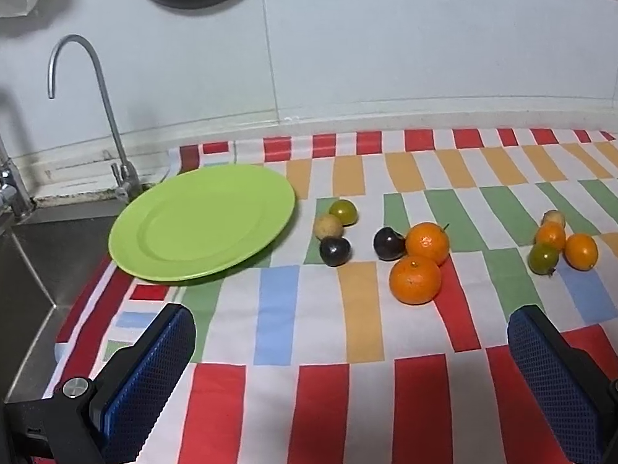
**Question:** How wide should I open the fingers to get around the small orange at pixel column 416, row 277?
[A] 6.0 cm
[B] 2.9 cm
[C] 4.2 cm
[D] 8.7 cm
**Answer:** [C] 4.2 cm

